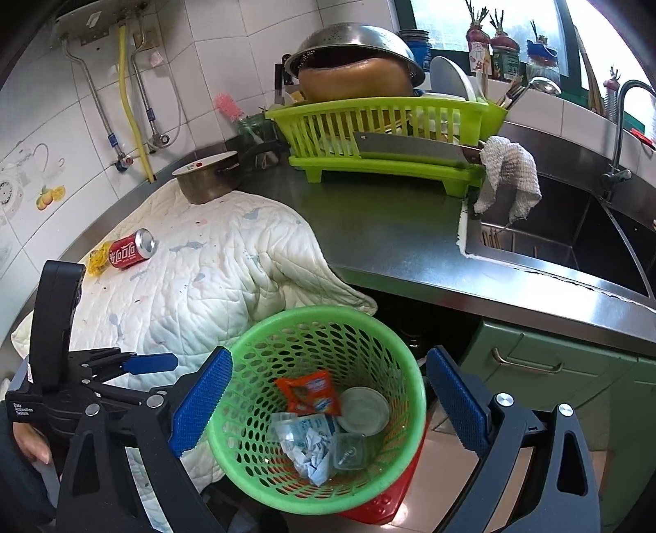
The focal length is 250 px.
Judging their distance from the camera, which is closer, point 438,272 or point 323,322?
point 438,272

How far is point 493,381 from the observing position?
1.095ft

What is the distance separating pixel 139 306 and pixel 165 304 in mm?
70

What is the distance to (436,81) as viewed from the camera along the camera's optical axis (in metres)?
0.382

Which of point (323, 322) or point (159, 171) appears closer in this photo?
point (323, 322)

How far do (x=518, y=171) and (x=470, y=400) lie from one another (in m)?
0.339

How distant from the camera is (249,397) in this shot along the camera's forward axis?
0.344 m

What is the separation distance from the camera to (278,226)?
38.0cm

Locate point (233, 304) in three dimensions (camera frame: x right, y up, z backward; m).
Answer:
(-0.127, -0.034, -0.327)

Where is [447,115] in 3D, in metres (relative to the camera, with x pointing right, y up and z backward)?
(0.182, 0.247, -0.291)

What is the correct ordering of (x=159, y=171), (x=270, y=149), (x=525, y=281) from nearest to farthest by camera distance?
(x=525, y=281) → (x=270, y=149) → (x=159, y=171)

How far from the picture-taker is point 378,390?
15.45 inches

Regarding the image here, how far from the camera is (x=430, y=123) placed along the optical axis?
0.316 metres

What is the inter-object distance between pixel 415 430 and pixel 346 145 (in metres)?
0.456

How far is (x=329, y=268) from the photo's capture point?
0.332 meters

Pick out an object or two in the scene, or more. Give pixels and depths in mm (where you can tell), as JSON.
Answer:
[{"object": "can", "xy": [131, 249], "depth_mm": 392}, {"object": "basket", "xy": [393, 475], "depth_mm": 185}, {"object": "cloth", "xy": [213, 267], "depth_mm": 354}, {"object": "yellow wrapper", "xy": [98, 258]}]

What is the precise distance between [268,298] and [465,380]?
33.3 centimetres

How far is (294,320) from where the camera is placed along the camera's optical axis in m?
0.358
